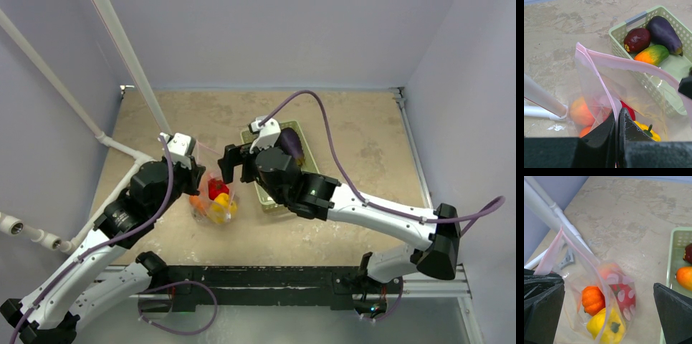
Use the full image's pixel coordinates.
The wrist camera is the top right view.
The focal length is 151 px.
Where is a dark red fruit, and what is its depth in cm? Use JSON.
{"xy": [637, 40], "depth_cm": 42.6}
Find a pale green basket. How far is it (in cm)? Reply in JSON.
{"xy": [617, 32], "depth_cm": 42.6}
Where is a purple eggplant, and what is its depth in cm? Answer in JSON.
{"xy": [663, 31], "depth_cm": 44.9}
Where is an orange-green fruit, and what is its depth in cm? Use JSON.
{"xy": [651, 55], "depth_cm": 42.0}
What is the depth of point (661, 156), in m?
0.031
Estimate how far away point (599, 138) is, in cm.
7.5
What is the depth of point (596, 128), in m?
0.092
